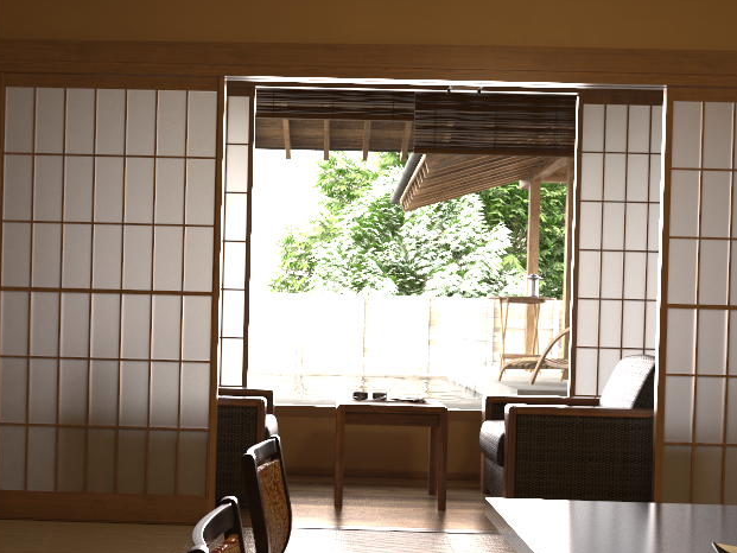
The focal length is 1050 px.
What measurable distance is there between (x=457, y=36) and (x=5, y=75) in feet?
6.45

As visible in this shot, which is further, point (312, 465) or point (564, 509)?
point (312, 465)

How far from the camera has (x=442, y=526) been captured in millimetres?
4628

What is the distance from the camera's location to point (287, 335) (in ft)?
40.2

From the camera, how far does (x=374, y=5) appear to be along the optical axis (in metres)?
4.60

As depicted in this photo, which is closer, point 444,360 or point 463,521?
point 463,521

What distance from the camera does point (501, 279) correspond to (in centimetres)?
1816

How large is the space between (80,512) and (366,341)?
7.93 metres

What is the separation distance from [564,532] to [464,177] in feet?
23.5

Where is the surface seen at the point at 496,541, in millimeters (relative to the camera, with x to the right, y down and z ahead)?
(530, 1098, 4332)

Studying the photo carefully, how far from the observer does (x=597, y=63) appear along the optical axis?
4602 mm

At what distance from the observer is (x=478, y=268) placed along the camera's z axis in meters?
17.3

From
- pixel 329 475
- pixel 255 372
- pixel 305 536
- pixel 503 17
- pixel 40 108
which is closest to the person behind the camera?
pixel 305 536

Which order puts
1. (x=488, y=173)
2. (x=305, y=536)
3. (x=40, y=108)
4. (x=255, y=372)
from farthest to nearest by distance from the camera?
(x=255, y=372)
(x=488, y=173)
(x=40, y=108)
(x=305, y=536)

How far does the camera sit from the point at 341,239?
61.6ft

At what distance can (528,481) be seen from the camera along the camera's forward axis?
16.0ft

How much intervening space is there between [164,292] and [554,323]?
8.40 metres

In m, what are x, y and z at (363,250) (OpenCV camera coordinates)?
(-0.08, -0.41, 17.10)

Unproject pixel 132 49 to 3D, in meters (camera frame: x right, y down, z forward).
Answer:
(-1.02, -0.98, 4.54)

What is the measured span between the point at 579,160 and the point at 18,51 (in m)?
3.28

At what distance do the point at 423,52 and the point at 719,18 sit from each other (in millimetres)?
1269

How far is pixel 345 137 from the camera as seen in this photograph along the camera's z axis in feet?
25.8
